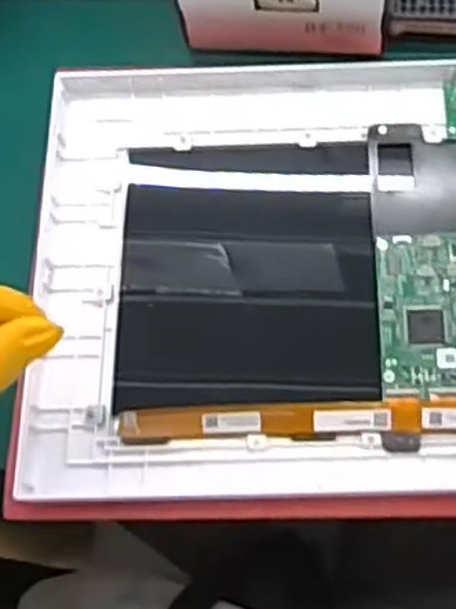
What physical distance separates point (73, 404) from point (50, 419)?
0.01m

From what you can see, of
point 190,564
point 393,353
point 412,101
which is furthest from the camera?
point 190,564

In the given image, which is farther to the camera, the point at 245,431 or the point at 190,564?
the point at 190,564

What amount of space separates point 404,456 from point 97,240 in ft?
0.70

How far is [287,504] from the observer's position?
1.450 feet

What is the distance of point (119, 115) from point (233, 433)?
20.7 centimetres

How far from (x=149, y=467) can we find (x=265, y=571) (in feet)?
0.96

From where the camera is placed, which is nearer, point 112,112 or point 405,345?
point 405,345

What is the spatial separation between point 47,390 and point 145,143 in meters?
0.16

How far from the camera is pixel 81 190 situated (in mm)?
496

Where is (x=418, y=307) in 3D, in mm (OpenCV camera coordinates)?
(103, 2, 444)

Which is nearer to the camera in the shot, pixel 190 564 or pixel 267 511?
pixel 267 511

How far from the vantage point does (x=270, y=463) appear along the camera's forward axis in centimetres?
44.0

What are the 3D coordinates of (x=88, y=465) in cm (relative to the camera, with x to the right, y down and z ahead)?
(-7.2, 8.4, 44.8)

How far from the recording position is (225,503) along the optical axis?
1.461 feet

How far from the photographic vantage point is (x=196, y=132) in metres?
0.50

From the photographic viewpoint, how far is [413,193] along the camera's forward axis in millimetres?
475

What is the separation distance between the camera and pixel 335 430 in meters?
0.43

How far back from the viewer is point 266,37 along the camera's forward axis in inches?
19.90

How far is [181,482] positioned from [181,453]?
15mm

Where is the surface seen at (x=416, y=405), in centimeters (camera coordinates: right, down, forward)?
(9.9, 5.3, 43.0)

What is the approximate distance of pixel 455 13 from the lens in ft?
1.67

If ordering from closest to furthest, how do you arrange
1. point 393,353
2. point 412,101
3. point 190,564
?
1. point 393,353
2. point 412,101
3. point 190,564
